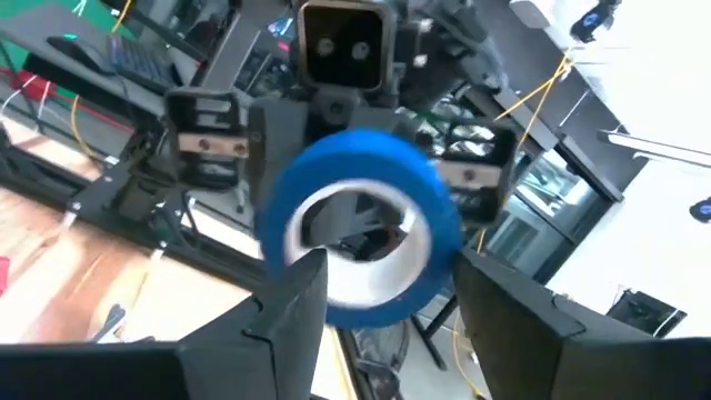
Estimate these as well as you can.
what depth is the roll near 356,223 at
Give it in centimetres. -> The camera is 14.9 centimetres from the roll near 356,223.
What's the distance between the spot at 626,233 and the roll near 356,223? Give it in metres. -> Around 4.619 metres.
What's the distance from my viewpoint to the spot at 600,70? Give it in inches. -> Somewhere near 138.4 inches.
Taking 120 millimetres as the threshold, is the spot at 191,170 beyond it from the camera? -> yep
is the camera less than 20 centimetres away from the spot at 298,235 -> yep
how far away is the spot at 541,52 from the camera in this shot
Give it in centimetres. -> It's 346.4 centimetres away.
